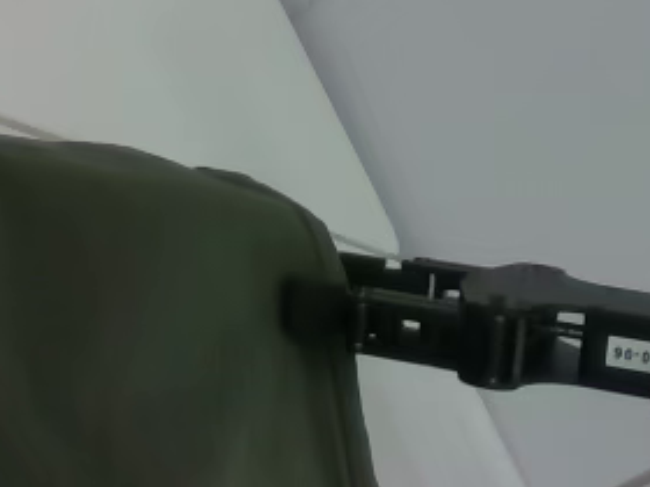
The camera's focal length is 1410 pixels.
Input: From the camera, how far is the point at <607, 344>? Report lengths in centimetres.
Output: 51
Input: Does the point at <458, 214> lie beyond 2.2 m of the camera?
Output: No.
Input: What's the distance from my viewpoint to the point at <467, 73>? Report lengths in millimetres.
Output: 922
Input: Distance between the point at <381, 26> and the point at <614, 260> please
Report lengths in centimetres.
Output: 23
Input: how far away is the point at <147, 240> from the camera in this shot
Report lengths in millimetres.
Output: 429
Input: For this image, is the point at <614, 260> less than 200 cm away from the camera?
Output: Yes.
